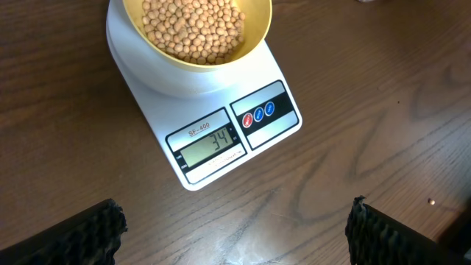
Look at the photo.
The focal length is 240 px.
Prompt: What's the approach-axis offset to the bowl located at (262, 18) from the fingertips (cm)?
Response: 16.2 cm ahead.

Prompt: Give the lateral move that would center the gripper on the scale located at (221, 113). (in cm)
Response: It comes to 1.6 cm left.

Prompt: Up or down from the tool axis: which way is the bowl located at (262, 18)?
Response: You'd move up.

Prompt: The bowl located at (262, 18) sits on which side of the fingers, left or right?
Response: Looks like right.

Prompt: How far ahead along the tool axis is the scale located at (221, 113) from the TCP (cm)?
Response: Looks like 15.8 cm.

